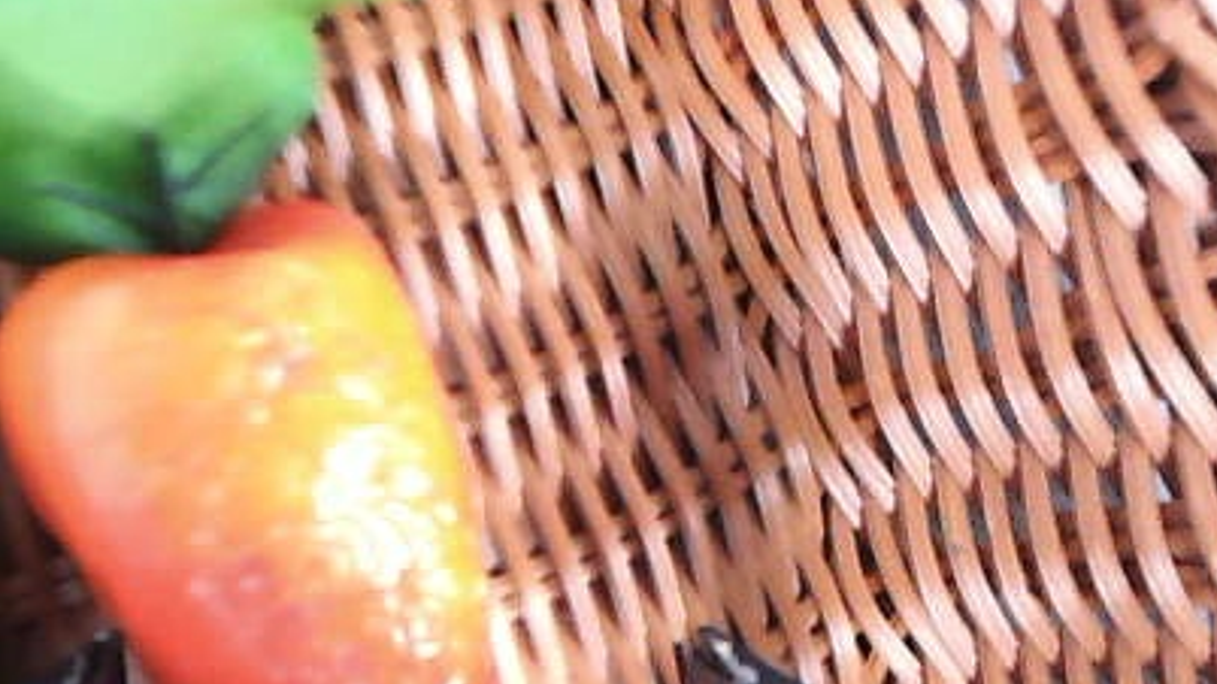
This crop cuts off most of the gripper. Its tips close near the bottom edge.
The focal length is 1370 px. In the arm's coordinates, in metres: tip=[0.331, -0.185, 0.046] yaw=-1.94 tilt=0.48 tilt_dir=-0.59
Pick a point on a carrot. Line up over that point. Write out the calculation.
Carrot: at (307, 609)
Going straight down, the gripper lands at: (406, 679)
Offset right in the image ≈ -0.010 m
Offset up in the image ≈ 0.007 m
Image right, in the arm's axes = (cos(yaw), sin(yaw)) = (cos(-1.94), sin(-1.94)) = (-0.361, -0.933)
Image up, in the arm's axes = (-sin(yaw), cos(yaw)) = (0.933, -0.361)
Move = offset right × image right + offset up × image up = -0.010 × (-0.361, -0.933) + 0.007 × (0.933, -0.361) = (0.010, 0.007) m
New position = tip + move = (0.331, -0.185) + (0.010, 0.007) = (0.341, -0.178) m
Distance to move = √(0.010² + 0.007²) = 0.012 m
Lined up already (within 0.02 m)? 0.012 < 0.02, so yes
